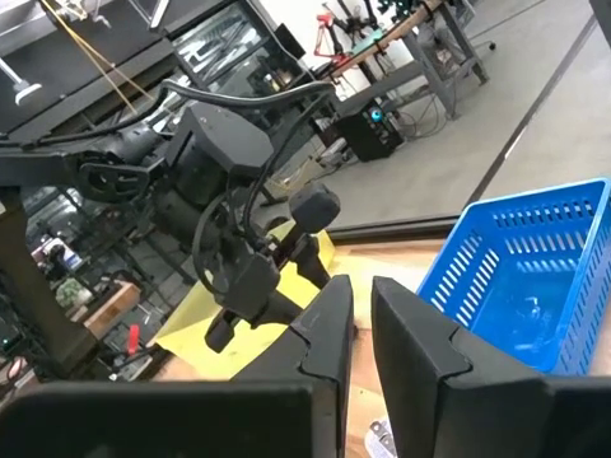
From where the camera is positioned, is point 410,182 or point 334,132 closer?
point 410,182

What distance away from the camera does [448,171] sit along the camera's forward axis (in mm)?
2604

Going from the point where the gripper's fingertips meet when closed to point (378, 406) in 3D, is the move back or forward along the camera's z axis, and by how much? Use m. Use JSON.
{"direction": "forward", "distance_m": 0.212}

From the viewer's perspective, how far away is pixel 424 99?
12.291 feet

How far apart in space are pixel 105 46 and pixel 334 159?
256.4 cm

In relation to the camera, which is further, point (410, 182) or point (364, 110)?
point (364, 110)

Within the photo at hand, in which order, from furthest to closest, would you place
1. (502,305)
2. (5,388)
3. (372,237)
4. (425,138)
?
1. (425,138)
2. (5,388)
3. (372,237)
4. (502,305)

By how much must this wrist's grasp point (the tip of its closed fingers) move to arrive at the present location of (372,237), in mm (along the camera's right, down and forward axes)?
(72, -7, 439)

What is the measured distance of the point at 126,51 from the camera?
429.3 centimetres

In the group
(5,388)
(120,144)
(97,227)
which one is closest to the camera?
(120,144)

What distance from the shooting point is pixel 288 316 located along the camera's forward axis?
412 millimetres

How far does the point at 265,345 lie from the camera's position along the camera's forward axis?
20.94 inches

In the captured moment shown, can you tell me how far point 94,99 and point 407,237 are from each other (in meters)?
4.50

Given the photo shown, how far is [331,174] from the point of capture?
14.298 ft

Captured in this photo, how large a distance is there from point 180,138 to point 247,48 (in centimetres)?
482.2

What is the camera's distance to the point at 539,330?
0.27 m

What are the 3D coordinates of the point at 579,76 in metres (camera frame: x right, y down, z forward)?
(1.675, -0.929, 2.412)

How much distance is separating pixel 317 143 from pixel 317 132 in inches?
19.55

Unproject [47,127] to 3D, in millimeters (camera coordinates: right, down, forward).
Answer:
(-2443, -963, 4048)

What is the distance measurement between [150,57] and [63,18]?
81.8 cm

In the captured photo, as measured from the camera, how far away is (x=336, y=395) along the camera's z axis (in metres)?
0.06

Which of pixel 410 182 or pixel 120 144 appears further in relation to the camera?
pixel 410 182

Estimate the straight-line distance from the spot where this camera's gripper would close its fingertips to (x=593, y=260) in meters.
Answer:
0.20

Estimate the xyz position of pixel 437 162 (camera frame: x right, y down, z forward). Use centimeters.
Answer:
(91.8, -46.5, 283.2)

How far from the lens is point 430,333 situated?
74 millimetres

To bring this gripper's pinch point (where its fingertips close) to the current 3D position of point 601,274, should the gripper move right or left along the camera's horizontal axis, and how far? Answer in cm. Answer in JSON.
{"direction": "right", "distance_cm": 16.8}

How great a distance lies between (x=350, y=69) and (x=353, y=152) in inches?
29.72
